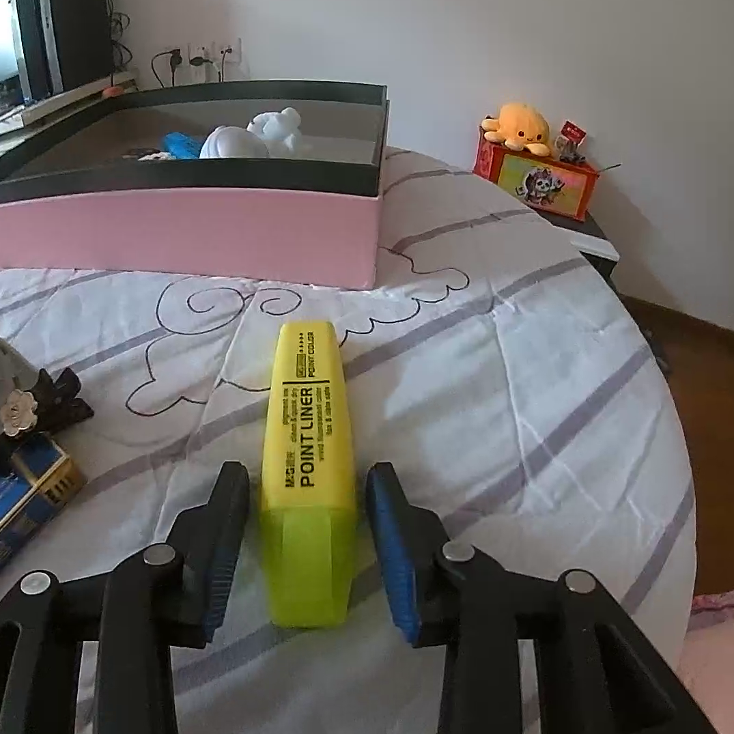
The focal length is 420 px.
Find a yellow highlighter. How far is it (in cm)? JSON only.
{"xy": [306, 498], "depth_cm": 10.0}
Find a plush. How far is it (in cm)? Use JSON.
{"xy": [519, 125], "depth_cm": 82.2}
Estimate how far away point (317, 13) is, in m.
0.849
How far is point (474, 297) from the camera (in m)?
0.178
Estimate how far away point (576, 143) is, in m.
0.909
